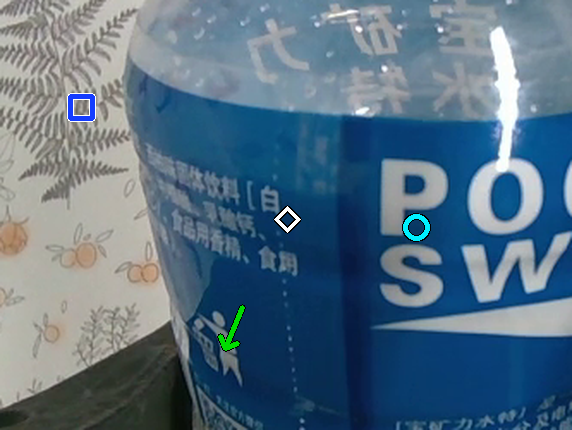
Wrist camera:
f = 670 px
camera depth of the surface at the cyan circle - 6 cm
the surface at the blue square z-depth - 39 cm
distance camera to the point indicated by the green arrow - 8 cm
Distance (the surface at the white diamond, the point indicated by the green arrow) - 2 cm
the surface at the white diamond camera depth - 6 cm
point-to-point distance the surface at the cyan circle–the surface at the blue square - 36 cm
